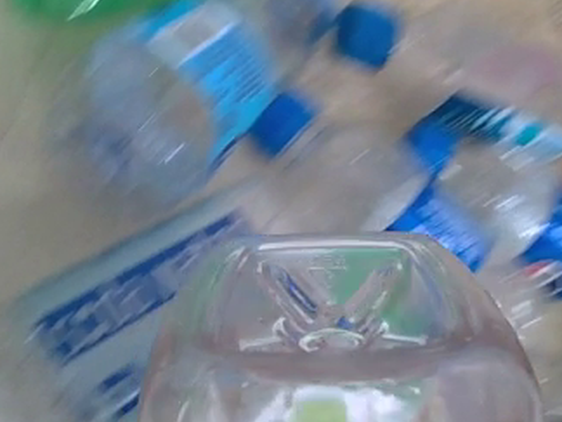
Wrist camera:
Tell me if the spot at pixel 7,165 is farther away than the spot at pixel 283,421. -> Yes.
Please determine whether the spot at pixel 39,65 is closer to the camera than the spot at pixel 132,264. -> No.
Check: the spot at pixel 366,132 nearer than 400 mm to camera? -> Yes.
